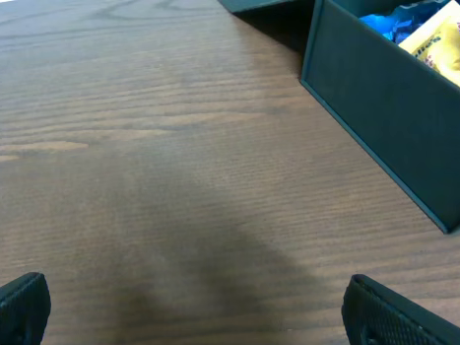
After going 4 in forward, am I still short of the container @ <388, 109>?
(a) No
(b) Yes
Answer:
b
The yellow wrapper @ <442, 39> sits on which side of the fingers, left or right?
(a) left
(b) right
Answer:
b
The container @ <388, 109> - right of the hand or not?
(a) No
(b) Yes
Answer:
b
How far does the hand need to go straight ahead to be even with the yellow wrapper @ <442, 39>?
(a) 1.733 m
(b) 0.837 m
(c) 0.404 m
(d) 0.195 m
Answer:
d
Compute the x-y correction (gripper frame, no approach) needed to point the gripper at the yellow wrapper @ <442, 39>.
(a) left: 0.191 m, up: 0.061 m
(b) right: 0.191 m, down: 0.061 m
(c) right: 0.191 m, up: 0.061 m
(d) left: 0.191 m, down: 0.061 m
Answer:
c
